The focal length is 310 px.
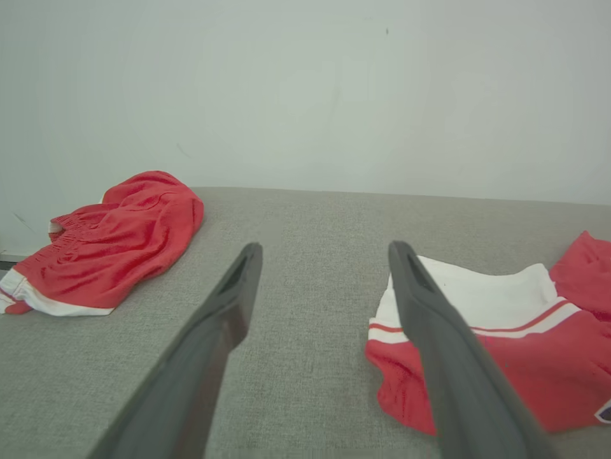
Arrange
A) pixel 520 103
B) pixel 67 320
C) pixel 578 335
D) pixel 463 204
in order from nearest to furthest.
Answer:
pixel 578 335, pixel 67 320, pixel 463 204, pixel 520 103

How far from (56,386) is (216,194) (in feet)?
1.09

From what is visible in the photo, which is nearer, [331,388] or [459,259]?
[331,388]

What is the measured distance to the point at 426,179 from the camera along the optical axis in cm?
65.9

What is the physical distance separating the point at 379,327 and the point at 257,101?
545mm

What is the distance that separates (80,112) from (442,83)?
737 mm

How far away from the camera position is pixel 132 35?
0.60 m

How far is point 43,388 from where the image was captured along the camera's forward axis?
0.704 ft

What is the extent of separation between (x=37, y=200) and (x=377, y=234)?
86.2 cm

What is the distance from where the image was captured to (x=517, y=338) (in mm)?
202

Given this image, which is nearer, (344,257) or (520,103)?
(344,257)

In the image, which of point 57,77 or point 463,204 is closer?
point 463,204

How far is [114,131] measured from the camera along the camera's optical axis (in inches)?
26.90

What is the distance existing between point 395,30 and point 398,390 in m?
0.59

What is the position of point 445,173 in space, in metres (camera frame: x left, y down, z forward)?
(-0.298, -0.120, 0.648)

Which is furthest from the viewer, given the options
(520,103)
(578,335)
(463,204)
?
(520,103)

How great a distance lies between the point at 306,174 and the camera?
683 millimetres

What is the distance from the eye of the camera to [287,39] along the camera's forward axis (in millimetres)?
574

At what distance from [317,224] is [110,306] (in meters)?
0.23

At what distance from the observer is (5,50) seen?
0.63m

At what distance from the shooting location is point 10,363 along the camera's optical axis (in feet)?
0.76

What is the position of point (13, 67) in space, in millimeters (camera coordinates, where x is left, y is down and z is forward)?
(599, -331, 643)

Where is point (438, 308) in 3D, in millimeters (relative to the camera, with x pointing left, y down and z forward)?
(-34, 20, 77)
